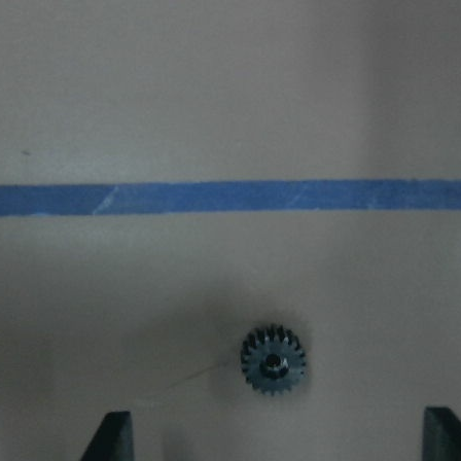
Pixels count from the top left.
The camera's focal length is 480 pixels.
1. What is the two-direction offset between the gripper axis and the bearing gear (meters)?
0.001 metres left, 0.021 metres up.
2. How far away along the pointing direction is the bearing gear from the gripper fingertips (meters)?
Around 0.006 metres.
